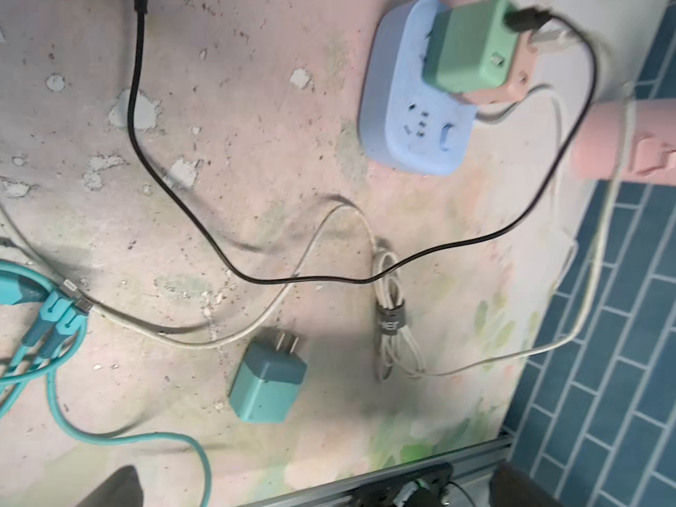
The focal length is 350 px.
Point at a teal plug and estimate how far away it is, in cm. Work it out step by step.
Location: (271, 371)
Endpoints: (240, 366), (299, 389)
Apparent size = sqrt((299 - 240)**2 + (389 - 366)**2) = 63 px
True size ~ 4.4 cm
Depth = focal length * true size / apparent size = 350 * 4.4 / 63 = 24.4 cm
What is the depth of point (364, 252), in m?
0.293
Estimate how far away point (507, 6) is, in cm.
19.5
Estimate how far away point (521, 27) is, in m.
0.193
